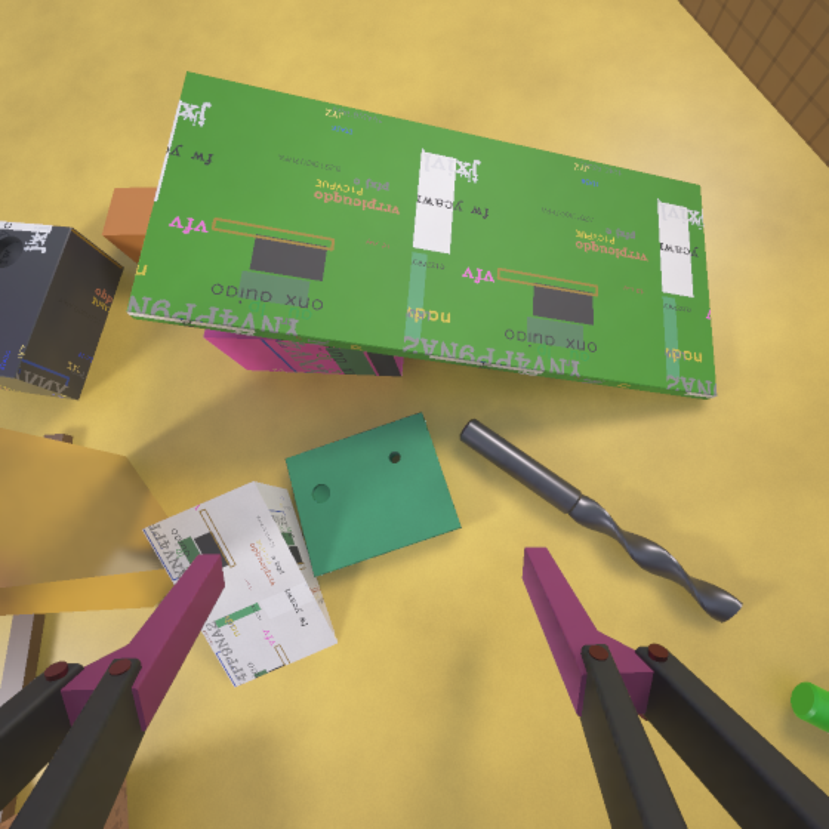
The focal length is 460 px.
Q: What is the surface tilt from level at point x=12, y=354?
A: 1 deg
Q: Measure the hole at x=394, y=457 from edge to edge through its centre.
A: 0.006 m
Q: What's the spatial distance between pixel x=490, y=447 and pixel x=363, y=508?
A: 0.064 m
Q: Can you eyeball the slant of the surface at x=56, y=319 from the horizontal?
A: 90 deg
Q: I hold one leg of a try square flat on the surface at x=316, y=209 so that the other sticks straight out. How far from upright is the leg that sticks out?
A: 17 deg
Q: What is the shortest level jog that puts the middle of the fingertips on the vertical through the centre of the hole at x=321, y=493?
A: 0.045 m
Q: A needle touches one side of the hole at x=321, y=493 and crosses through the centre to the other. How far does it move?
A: 0.009 m
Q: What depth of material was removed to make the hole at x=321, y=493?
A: 0.003 m
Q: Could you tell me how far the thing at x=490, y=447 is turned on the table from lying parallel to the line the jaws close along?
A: 38 deg
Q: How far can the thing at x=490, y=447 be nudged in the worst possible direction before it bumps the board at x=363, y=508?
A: 0.012 m
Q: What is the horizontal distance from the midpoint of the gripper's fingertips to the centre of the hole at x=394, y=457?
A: 0.046 m
